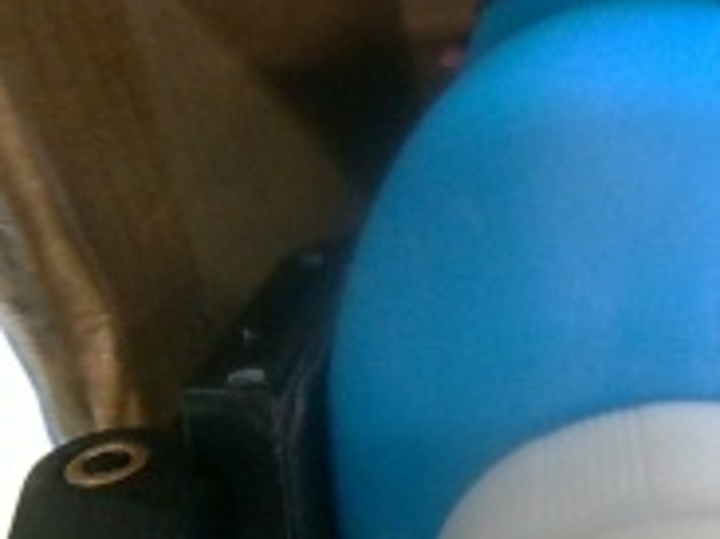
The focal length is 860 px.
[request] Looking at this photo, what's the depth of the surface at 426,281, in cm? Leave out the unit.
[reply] 6.9
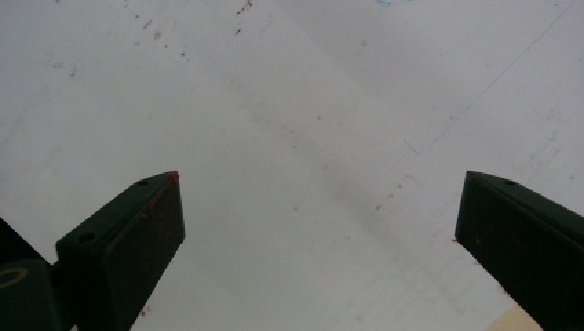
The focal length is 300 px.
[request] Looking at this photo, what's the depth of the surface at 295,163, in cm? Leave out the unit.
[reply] 22.5
